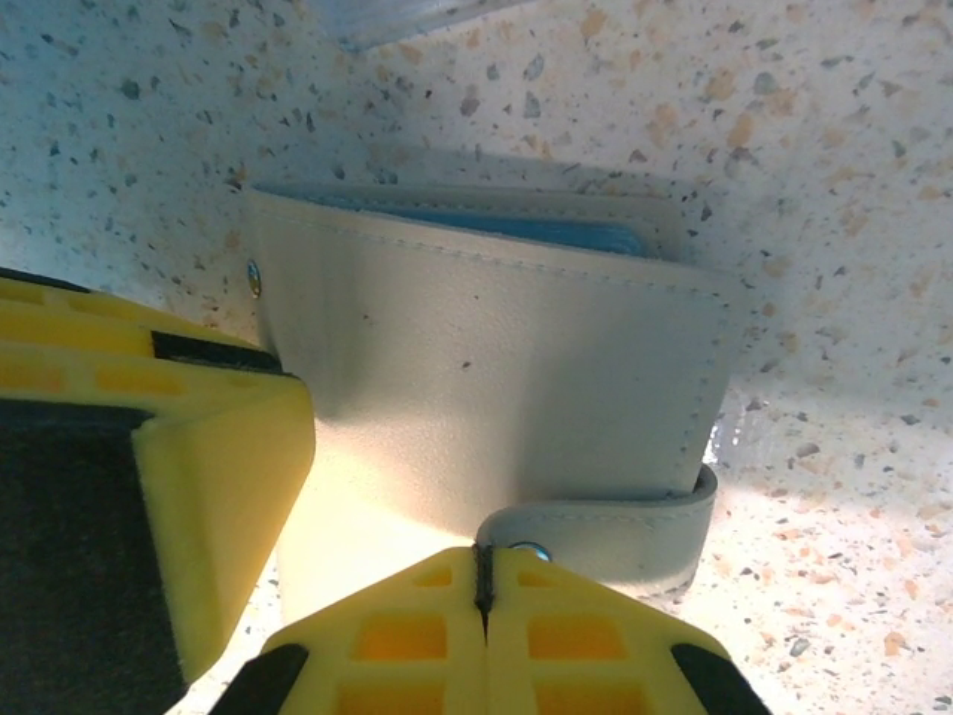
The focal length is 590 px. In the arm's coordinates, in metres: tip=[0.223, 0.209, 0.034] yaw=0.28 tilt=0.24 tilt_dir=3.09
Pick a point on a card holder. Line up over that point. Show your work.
Card holder: at (521, 388)
Spot straight below the gripper: (502, 532)
Offset right in the image ≈ 0.003 m
Offset up in the image ≈ 0.029 m
Image right, in the arm's axes = (cos(yaw), sin(yaw)) = (cos(0.28), sin(0.28)) = (0.961, 0.276)
Image up, in the arm's axes = (-sin(yaw), cos(yaw)) = (-0.276, 0.961)
Move = offset right × image right + offset up × image up = 0.003 × (0.961, 0.276) + 0.029 × (-0.276, 0.961) = (-0.005, 0.029) m
Goal = tip + move = (0.223, 0.209) + (-0.005, 0.029) = (0.218, 0.238) m
Distance to move = √((-0.005)² + 0.029²) = 0.029 m
Lined up to begin with (within 0.02 m)? 0.029 ≥ 0.02, so no
